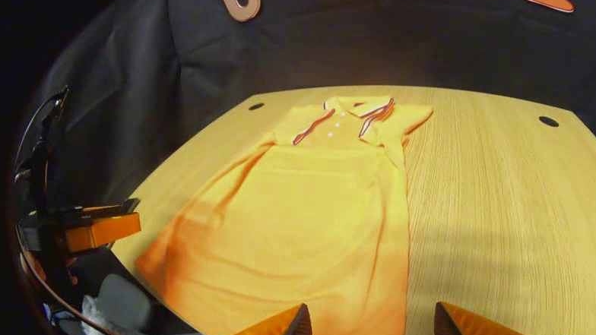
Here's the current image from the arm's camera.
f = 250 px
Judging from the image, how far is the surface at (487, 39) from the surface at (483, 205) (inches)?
Roughly 20.8 inches.
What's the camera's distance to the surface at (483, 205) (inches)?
Its depth is about 8.4 inches.
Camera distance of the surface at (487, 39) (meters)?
0.396 meters, roughly.
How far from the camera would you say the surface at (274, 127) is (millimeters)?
That's 568 millimeters.
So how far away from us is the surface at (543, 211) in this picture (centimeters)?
Estimated at 16.8 centimeters.
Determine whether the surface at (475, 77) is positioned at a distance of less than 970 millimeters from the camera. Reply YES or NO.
YES.
